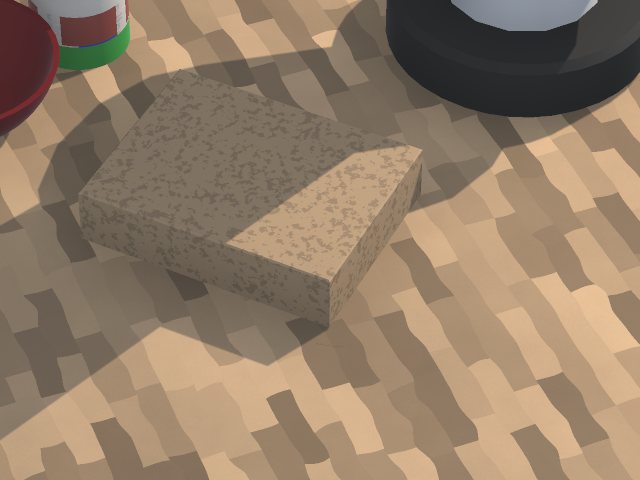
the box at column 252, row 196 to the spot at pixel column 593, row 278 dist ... 16 centimeters
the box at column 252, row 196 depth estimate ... 129 centimeters
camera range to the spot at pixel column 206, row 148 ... 132 centimeters
